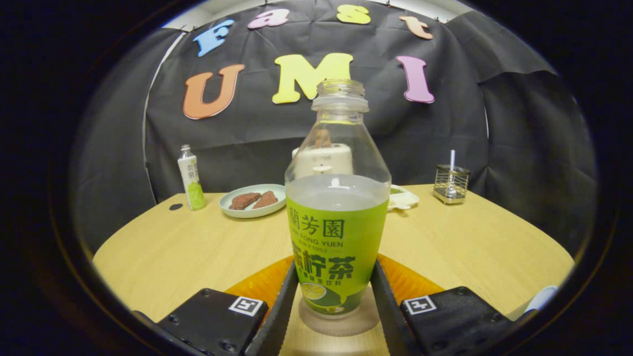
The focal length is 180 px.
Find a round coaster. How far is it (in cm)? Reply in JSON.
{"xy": [361, 317], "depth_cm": 12.5}
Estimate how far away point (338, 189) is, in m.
0.081
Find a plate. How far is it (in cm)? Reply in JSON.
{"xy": [249, 212], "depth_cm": 35.8}
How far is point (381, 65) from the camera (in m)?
0.591
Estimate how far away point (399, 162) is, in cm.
70.7
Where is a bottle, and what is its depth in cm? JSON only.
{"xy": [337, 174], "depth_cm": 8.2}
